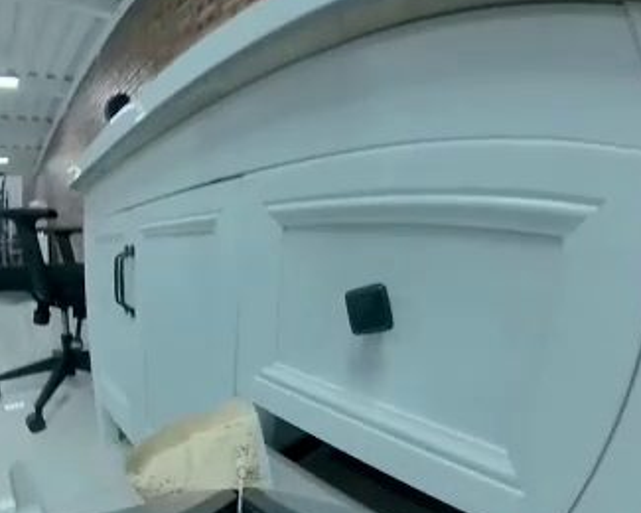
depth from camera for the point at [509, 423]
Reply in plain English.
Answer:
The camera is separated from the point at [509, 423] by 0.143 meters.
between the point at [498, 306] and the point at [379, 381] which is further from camera
Reply in plain English.
Answer:
Between the point at [498, 306] and the point at [379, 381], the greater distance from the camera belongs to the point at [379, 381].
Which is further off, the point at [113, 486] or the point at [0, 135]? Reply in plain English.
Answer:
Measured from the camera, the farther of the point at [113, 486] and the point at [0, 135] is the point at [0, 135].
What's the distance from my viewpoint to the point at [401, 308]? Reply in plain English.
Answer:
The depth of the point at [401, 308] is 0.189 meters.
Camera distance of the point at [387, 320]? Reply in plain English.
Answer:
The point at [387, 320] lies at roughly 0.178 meters from the camera.
